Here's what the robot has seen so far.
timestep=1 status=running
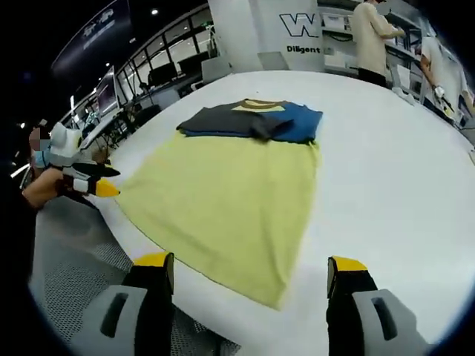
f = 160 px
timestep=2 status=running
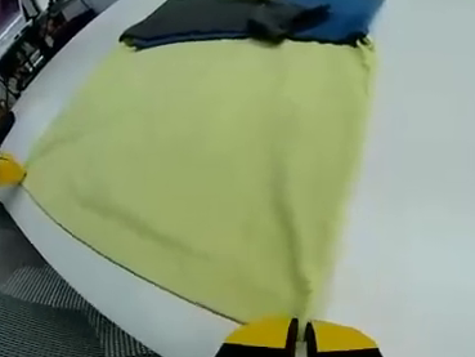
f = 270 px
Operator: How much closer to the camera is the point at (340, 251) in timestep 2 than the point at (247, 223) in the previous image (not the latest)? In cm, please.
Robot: 4.5 centimeters
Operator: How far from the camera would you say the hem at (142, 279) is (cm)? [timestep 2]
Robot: 15.5 centimeters
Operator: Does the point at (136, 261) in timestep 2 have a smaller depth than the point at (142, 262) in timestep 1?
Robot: no
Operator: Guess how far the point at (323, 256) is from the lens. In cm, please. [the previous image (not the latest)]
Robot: 13.1 centimeters
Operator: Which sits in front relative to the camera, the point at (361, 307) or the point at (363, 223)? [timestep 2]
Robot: the point at (361, 307)
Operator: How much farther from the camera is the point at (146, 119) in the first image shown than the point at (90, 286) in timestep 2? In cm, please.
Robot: 196.0 centimeters
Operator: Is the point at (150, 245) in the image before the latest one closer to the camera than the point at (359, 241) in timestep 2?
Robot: no
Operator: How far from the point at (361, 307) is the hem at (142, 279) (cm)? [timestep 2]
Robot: 12.7 centimeters
